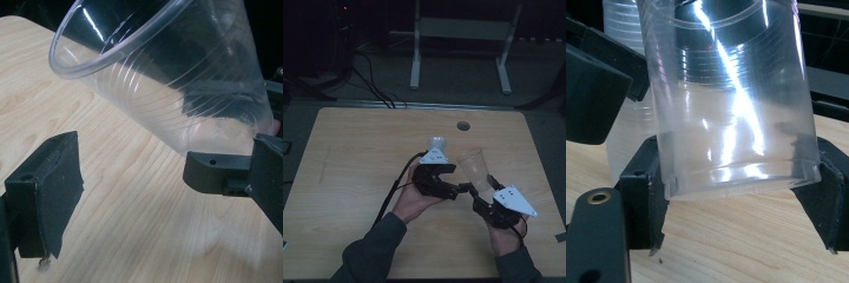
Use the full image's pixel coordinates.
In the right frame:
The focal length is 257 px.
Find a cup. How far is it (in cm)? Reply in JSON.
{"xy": [736, 111], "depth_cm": 7.3}
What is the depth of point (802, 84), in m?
0.078
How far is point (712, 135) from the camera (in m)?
0.072
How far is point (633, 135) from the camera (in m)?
0.203
